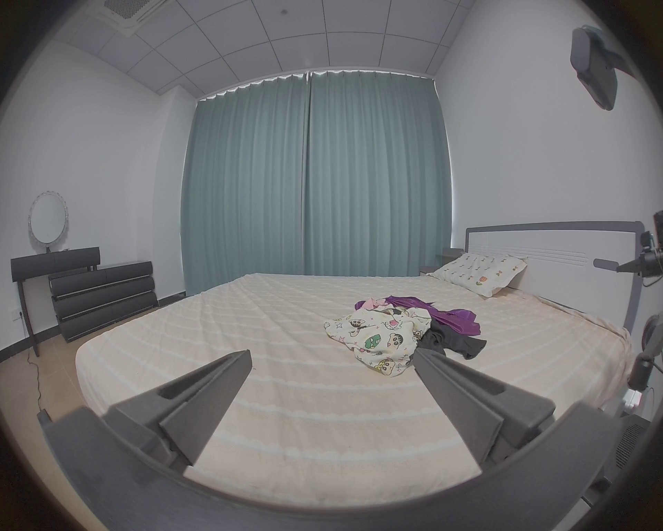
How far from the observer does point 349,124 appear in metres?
1.656

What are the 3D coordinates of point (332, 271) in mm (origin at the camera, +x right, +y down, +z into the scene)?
(20, 63, 1874)

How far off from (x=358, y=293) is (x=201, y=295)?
89.0cm

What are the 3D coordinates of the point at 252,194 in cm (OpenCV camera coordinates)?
(-86.4, -78.9, 181.7)

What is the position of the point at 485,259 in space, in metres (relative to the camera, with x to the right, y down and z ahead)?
(1.134, -0.045, 1.059)

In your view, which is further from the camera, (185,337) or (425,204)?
(425,204)

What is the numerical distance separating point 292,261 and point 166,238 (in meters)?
1.655

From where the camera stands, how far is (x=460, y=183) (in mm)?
1485

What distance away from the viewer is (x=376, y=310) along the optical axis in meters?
0.557

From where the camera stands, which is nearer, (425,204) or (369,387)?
(369,387)

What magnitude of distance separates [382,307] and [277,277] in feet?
3.380

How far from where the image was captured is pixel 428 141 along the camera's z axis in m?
1.623

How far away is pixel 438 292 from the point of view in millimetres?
992

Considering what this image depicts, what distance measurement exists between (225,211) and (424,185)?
7.414ft

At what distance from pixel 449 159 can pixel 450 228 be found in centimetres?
80.0

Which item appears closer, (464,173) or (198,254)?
(464,173)

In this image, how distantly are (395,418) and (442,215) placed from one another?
2.051 metres

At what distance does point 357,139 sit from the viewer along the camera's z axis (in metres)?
1.676

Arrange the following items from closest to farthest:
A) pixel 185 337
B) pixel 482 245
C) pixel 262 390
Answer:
1. pixel 262 390
2. pixel 185 337
3. pixel 482 245

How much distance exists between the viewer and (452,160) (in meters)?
1.567

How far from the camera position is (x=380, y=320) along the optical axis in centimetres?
50.8

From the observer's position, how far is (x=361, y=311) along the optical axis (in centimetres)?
57.1

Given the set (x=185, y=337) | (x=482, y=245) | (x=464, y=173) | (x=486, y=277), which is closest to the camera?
(x=185, y=337)
